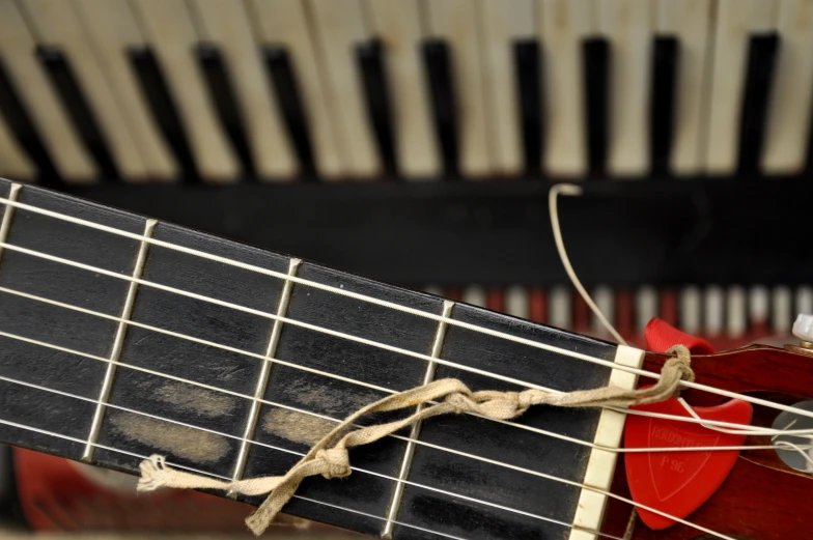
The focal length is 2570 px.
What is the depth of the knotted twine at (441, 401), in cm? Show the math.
Opposite edges: (146, 489), (683, 345)
Real span ≈ 11.6 cm
Span in the image = √((683 − 146)² + (489 − 345)²) = 556 px
Distance = focal length × real span ÷ span in the image = 2570 × 11.6 ÷ 556 = 53.6 cm
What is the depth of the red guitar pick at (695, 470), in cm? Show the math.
Opposite edges: (671, 398), (670, 527)
Real span ≈ 2.7 cm
Span in the image = √((671 − 670)² + (527 − 398)²) = 129 px
Distance = focal length × real span ÷ span in the image = 2570 × 2.7 ÷ 129 = 53.8 cm
